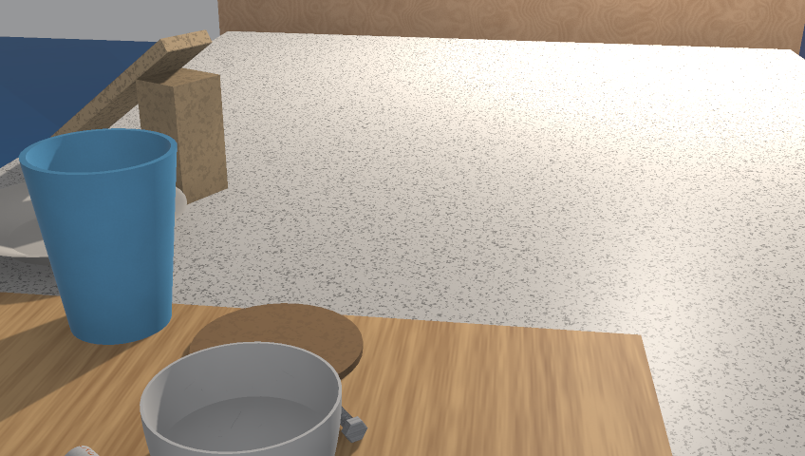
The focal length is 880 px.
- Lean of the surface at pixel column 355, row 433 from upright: 0°
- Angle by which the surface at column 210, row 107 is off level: 90°
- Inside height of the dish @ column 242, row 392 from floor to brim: 2.6 cm
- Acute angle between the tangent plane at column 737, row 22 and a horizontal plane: 90°
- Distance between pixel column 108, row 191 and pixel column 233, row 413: 11.7 cm
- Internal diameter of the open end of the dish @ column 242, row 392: 7.6 cm
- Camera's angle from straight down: 67°
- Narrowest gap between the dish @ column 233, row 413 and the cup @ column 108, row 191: 7.4 cm
